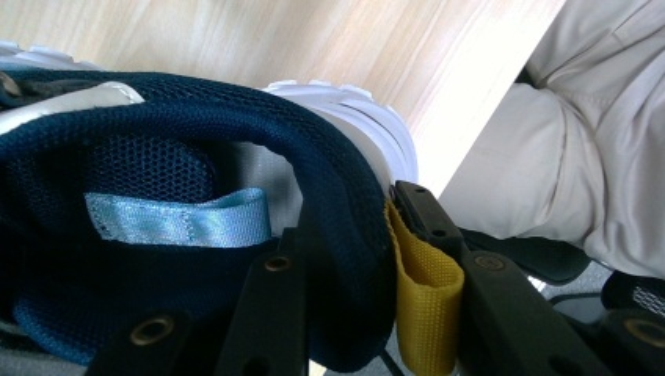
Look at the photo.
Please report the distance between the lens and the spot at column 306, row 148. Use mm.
Roughly 84 millimetres.
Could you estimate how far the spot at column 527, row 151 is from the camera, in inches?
14.6 inches from the camera.
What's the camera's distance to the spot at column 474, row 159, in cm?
Roughly 38.3 centimetres from the viewpoint.
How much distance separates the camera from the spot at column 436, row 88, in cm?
Roughly 27.0 centimetres.
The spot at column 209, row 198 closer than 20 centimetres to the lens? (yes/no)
Yes
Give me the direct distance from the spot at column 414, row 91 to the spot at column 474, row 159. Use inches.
I get 6.1 inches.
